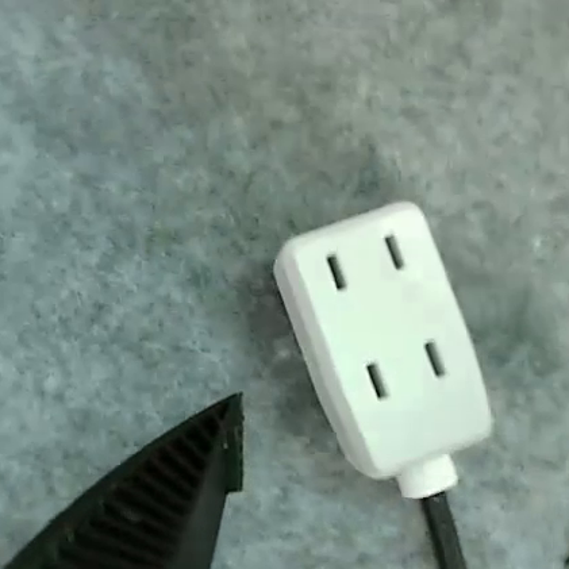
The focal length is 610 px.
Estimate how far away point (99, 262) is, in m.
0.125
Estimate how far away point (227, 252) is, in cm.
12.6
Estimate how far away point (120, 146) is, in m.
0.128
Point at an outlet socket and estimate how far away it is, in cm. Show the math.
Location: (379, 331)
Opposite edges: (340, 222), (441, 495)
Span in pixels = √((441 - 340)² + (495 - 222)²) = 291 px
True span ≈ 5.2 cm
Distance = focal length × true span / span in pixels = 610 × 5.2 / 291 = 10.9 cm
